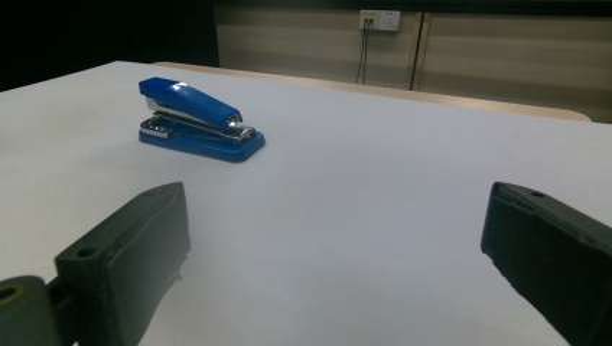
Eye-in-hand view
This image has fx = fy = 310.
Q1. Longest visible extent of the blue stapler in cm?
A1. 11.9 centimetres.

